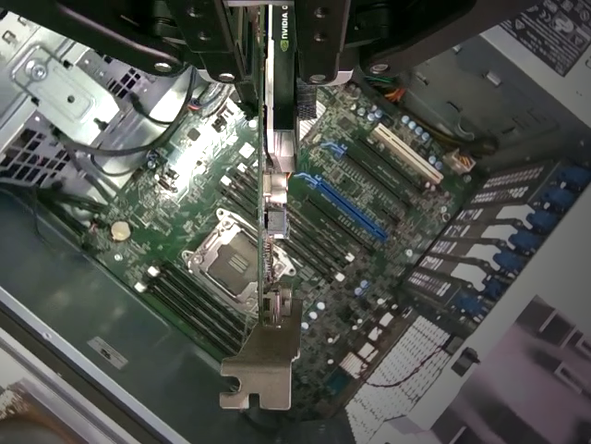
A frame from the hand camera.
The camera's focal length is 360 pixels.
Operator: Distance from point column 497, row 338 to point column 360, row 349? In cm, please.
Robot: 14.5
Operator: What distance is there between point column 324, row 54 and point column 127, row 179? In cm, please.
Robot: 33.9
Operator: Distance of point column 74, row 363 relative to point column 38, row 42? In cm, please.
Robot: 25.3
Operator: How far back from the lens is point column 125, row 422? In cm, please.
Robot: 22.2
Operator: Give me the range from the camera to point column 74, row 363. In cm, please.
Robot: 22.3
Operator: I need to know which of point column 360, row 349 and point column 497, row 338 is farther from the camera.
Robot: point column 360, row 349
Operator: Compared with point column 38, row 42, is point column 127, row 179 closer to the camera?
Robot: No
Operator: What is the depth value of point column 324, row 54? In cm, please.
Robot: 9.1
